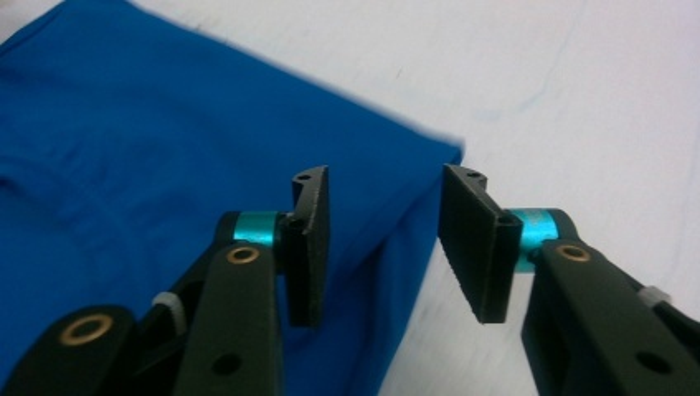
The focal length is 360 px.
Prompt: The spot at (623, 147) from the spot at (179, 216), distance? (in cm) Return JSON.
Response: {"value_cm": 20.8}

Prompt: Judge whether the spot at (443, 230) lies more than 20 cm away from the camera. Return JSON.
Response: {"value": false}

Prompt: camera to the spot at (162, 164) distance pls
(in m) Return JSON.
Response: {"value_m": 0.182}

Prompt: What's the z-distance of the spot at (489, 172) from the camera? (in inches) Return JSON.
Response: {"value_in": 6.5}

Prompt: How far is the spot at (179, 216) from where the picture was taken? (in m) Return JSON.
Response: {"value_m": 0.163}

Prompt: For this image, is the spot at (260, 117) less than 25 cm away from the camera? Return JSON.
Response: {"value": true}

